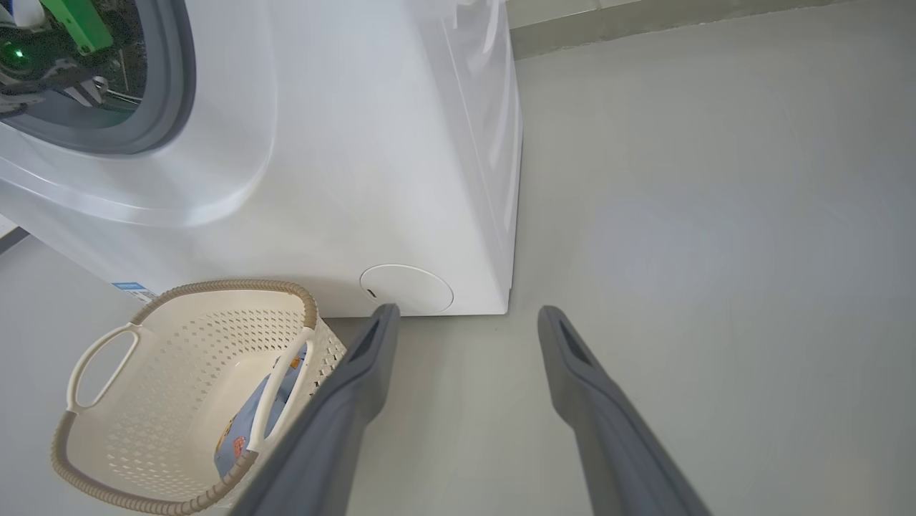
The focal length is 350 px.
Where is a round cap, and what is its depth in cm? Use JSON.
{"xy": [406, 287], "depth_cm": 39.4}
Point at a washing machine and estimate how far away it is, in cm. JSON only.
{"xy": [358, 143], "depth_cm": 24.7}
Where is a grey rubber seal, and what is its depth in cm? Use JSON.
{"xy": [175, 92], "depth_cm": 25.3}
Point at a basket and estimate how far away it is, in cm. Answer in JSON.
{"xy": [215, 284], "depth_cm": 41.5}
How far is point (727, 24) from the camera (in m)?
0.695
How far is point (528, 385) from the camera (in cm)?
37.5
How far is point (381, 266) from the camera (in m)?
0.364
